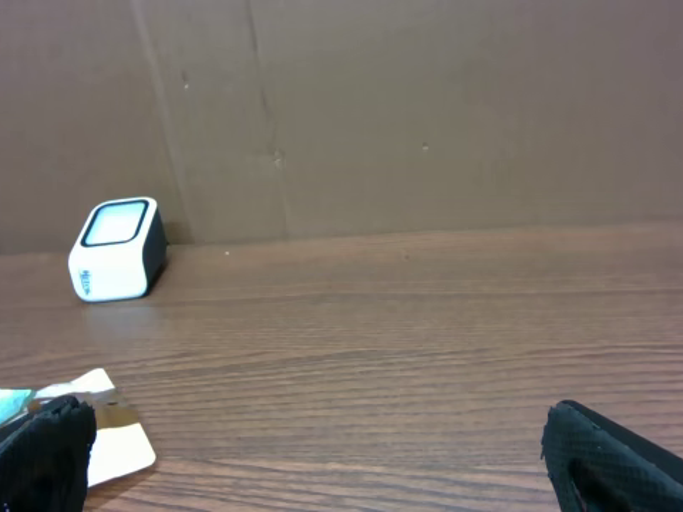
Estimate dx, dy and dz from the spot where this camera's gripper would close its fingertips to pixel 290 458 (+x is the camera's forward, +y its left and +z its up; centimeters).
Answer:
(21.7, 3.1, -10.3)

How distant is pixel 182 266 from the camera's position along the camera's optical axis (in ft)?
1.995

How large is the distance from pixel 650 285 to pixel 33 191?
0.808 metres

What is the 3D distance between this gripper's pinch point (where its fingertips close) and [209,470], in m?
0.257

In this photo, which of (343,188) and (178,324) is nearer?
(178,324)

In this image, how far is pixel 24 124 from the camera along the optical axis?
631mm

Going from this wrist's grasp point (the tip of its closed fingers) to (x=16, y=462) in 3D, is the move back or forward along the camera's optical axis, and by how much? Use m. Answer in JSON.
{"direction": "back", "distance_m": 0.023}

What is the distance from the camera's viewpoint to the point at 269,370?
1.303 ft

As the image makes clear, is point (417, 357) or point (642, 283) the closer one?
point (417, 357)

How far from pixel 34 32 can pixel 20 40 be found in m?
0.027

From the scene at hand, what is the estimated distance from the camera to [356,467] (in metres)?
0.301

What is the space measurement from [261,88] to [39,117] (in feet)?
1.071

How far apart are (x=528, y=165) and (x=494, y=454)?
386 mm

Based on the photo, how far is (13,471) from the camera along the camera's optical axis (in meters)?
0.071

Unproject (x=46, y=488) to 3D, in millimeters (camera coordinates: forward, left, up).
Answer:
(80, 53, -42)

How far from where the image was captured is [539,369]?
1.200 feet

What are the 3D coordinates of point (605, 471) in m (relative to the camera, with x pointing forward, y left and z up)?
(0.077, -0.043, -0.036)

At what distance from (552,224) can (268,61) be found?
0.412m

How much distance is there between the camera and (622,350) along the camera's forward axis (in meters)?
0.375

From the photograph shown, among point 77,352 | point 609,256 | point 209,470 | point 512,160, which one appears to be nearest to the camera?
point 209,470

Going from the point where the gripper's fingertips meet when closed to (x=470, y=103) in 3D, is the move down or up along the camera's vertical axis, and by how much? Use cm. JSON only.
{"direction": "up", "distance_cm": 21.5}

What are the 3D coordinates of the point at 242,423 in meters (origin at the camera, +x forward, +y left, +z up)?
(0.345, 0.075, -0.126)

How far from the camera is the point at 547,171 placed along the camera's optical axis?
0.572 meters

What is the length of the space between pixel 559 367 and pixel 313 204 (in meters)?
0.372

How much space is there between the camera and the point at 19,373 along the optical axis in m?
0.431

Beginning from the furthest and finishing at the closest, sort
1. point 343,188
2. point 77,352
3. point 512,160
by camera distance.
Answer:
1. point 343,188
2. point 512,160
3. point 77,352
